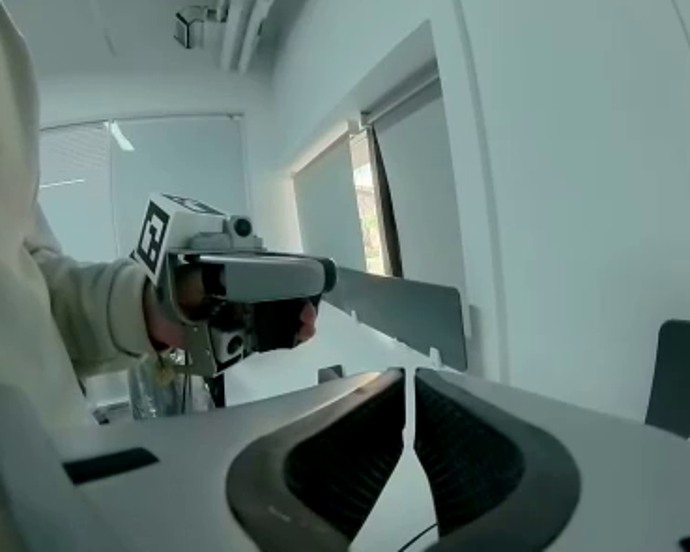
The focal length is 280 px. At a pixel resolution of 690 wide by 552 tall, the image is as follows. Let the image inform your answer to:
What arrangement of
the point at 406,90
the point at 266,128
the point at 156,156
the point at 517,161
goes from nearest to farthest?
the point at 517,161, the point at 406,90, the point at 156,156, the point at 266,128

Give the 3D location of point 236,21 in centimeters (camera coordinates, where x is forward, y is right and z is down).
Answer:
(167.5, -97.8, -193.2)

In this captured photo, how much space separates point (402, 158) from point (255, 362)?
1040 mm

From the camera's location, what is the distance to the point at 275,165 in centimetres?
249.5

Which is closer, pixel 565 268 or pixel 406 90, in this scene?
pixel 565 268

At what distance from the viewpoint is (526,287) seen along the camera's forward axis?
1.848 feet

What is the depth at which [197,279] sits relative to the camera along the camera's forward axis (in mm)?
229

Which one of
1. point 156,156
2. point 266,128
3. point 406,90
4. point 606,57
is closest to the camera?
point 606,57

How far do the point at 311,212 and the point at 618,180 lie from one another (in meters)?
2.06

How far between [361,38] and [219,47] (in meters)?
2.08

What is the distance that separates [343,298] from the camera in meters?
1.40

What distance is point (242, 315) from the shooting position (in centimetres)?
24.9

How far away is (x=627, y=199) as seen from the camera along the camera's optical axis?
12.65 inches

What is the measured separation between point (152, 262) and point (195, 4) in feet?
10.15

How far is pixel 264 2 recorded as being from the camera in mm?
1460

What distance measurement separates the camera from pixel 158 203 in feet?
0.76

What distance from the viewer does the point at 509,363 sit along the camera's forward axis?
657mm

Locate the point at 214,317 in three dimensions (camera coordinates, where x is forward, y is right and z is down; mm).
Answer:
(242, -112, 37)

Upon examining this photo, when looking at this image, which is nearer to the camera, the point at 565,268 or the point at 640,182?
the point at 640,182

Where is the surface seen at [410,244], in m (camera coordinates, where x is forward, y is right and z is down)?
(1.279, 0.303, -0.146)

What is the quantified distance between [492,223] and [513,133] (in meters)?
0.22

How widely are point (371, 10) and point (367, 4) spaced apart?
0.06 m

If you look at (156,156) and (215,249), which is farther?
(156,156)
